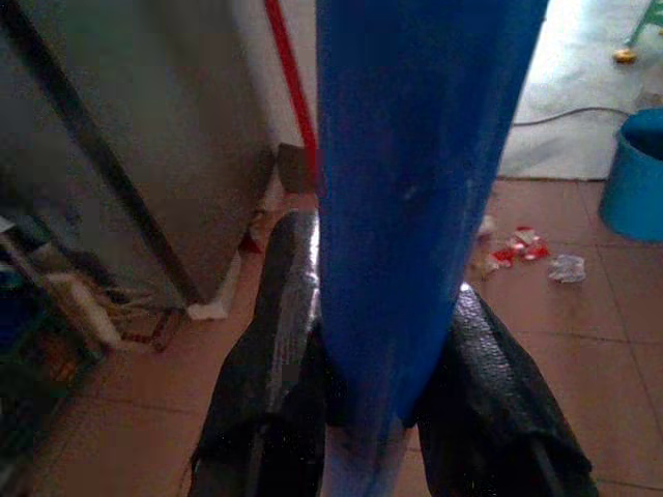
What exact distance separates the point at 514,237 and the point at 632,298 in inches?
11.43

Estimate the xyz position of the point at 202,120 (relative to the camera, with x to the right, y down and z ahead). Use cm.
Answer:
(-29.1, -27.6, 92.0)

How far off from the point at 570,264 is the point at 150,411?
101.8 centimetres

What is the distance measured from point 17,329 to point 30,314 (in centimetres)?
3.5

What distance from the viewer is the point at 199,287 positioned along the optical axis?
92.9cm

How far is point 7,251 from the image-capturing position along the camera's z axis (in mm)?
766

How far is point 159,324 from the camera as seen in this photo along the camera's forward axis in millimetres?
998

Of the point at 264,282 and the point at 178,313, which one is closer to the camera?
the point at 264,282

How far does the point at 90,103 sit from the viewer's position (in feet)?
2.077

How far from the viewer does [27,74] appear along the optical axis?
1.918 feet

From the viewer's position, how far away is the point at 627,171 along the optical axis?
3.233 feet

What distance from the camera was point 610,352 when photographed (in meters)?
0.870

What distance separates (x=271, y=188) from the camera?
50.89 inches

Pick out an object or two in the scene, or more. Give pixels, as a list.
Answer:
- blue handle (415,186)

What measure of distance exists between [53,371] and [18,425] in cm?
10.6

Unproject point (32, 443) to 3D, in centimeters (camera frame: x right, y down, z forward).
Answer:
(-59.0, 38.5, 81.7)

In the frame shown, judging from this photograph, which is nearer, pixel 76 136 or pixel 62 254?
pixel 76 136

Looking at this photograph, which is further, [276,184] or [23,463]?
[276,184]
